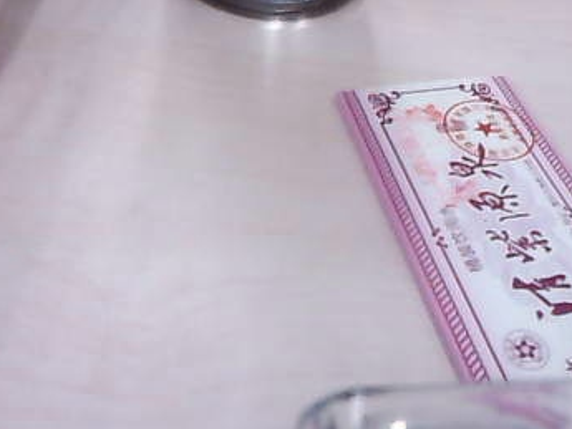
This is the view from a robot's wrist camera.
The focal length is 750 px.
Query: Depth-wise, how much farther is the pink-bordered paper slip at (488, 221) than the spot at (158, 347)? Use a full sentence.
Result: The depth gap between the spot at (158, 347) and the farther pink-bordered paper slip at (488, 221) is 2.7 cm.
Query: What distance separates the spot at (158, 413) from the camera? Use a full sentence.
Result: The camera is separated from the spot at (158, 413) by 16.3 cm.
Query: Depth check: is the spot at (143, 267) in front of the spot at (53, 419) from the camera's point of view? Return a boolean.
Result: False
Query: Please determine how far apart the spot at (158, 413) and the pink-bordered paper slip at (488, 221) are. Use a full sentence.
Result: The pink-bordered paper slip at (488, 221) lies at a distance from the spot at (158, 413) of about 9.7 cm.
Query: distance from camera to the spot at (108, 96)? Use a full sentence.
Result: The range from the camera to the spot at (108, 96) is 23.3 cm.
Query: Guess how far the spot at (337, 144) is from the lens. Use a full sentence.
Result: The spot at (337, 144) appears at a camera distance of 22.3 cm.
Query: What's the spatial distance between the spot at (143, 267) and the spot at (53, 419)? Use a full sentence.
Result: The spot at (143, 267) and the spot at (53, 419) are 4.1 cm apart.
